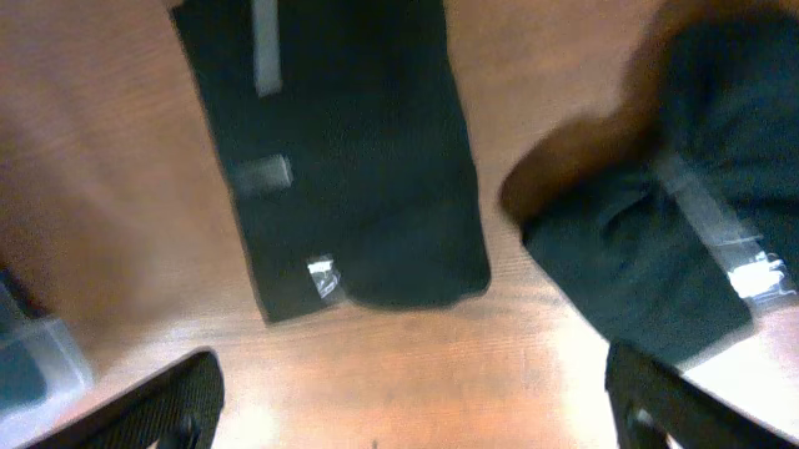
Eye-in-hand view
Q: Lateral shift needed to align the end effector with the black garment located at (x=362, y=124)?
A: Left by 18 mm.
Q: Would a 50 mm advance of the TCP along its approach vector fall short of the black garment located at (x=362, y=124)? Yes or no?
A: Yes.
Q: What is the up/down distance the TCP must travel in the tool frame to align with the black garment located at (x=362, y=124)?
A: Up by 31 mm.
